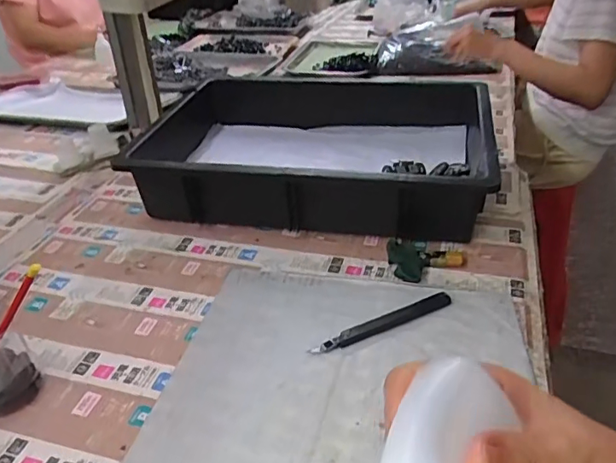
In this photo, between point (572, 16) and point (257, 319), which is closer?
point (257, 319)

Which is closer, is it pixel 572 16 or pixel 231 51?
pixel 572 16

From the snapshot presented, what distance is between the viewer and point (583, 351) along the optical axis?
135.9 centimetres

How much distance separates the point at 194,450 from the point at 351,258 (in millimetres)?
268

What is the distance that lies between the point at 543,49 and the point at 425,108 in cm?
51.8

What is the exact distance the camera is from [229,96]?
32.78 inches

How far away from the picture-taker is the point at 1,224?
26.96 inches

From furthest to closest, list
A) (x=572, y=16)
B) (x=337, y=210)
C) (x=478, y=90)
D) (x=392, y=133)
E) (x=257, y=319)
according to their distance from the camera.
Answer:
(x=572, y=16) → (x=392, y=133) → (x=478, y=90) → (x=337, y=210) → (x=257, y=319)

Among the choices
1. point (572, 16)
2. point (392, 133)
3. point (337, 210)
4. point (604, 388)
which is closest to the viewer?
point (337, 210)

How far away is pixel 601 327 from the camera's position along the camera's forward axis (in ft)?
4.67

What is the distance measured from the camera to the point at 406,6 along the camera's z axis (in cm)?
158.3

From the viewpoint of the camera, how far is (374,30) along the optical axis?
1.47m

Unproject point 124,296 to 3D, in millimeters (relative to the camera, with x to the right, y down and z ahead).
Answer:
(-199, 71, 562)

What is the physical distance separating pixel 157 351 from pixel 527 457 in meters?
0.39

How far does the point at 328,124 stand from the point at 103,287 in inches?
16.76

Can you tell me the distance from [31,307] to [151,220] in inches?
6.94

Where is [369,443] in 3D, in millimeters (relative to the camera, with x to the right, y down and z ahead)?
(47, 161, 393)

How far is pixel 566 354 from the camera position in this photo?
4.410 ft

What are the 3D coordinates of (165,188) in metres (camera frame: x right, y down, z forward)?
(-0.171, -0.052, 0.625)

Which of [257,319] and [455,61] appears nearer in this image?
[257,319]

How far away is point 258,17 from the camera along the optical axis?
1633 mm

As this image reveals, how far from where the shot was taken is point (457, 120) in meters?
0.76

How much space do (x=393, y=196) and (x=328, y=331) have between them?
163 millimetres
